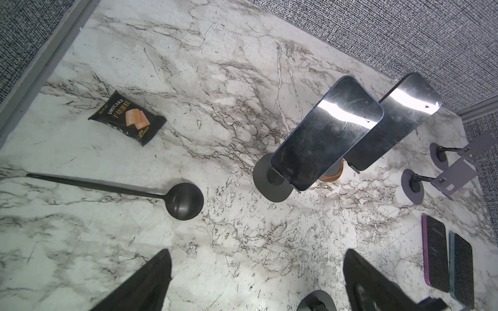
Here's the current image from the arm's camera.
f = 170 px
Query: How far left/right, up/down and in/out from the fingertips is the snack packet?
Result: To get to the snack packet: 183 millimetres left, 33 millimetres up and 176 millimetres forward.
Query: Need depth of the black spoon from the camera.
Result: Roughly 238 millimetres.
Query: Quick one: lateral offset from the jaws to the black spoon?
Result: It's 96 millimetres left.
